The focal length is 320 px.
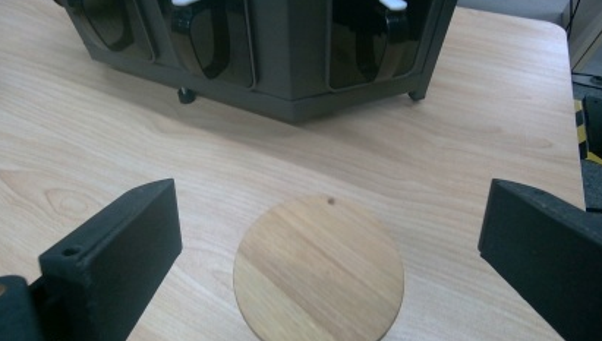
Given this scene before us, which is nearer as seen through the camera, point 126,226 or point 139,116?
point 126,226

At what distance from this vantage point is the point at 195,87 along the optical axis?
0.965 feet

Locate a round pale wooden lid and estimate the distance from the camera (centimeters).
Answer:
[318, 275], 12.1 centimeters

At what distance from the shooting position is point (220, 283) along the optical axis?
0.205 metres

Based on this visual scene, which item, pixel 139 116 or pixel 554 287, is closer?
pixel 554 287

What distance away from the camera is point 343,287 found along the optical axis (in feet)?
0.386

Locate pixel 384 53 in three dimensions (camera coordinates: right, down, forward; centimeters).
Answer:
(5.7, -8.0, 21.6)

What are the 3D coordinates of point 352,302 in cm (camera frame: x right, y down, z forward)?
(1.8, 4.7, 11.4)

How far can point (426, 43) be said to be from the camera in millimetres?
257

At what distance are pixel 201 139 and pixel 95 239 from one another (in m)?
0.232

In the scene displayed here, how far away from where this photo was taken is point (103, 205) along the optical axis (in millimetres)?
244

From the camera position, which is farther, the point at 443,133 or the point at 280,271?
the point at 443,133

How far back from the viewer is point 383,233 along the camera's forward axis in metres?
0.131

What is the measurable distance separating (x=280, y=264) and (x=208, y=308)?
0.099 metres

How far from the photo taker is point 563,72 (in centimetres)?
33.5

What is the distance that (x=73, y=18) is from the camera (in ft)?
0.996

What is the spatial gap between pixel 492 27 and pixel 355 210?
1.278 feet

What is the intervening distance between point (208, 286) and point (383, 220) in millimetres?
127
